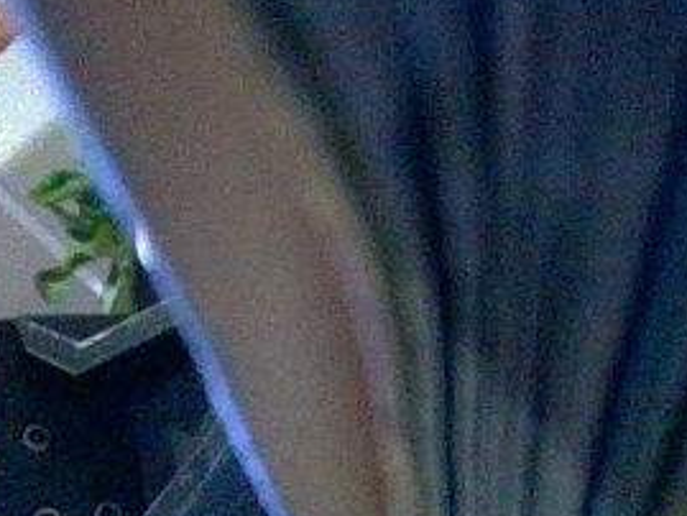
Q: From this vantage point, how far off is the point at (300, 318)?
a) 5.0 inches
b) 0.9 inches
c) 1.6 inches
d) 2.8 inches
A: d) 2.8 inches
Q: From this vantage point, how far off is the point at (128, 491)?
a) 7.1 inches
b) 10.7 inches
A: a) 7.1 inches
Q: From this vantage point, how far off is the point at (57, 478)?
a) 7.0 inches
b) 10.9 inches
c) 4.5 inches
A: a) 7.0 inches
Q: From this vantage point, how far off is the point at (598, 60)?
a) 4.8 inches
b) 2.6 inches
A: b) 2.6 inches
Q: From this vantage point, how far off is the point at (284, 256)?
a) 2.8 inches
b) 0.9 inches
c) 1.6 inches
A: a) 2.8 inches
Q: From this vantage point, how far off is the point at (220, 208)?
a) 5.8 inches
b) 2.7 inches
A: b) 2.7 inches
